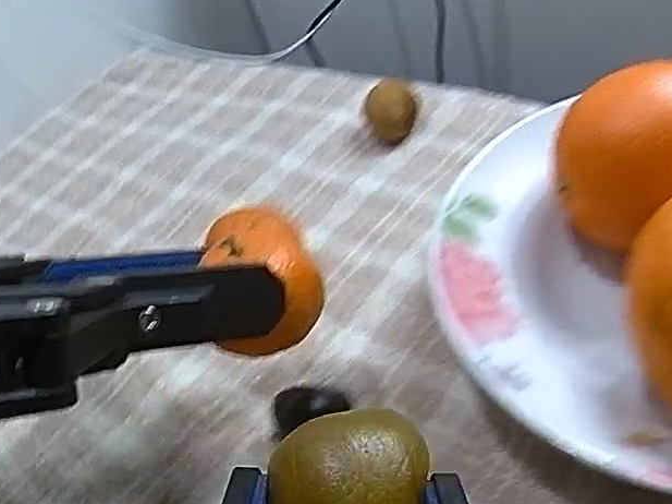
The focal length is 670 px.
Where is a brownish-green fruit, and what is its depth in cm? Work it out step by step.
Position in the image: (346, 477)
Endpoints: (268, 499), (423, 499)
Size in pixels = 423 - 268 = 155 px
True size ≈ 2.7 cm
Depth = focal length * true size / size in pixels = 670 * 2.7 / 155 = 11.7 cm
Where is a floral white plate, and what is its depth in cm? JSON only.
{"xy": [528, 304], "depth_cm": 21.0}
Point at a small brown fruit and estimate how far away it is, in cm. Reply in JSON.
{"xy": [389, 107], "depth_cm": 30.6}
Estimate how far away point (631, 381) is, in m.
0.191
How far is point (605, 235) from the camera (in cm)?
20.5
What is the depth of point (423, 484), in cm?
11.7
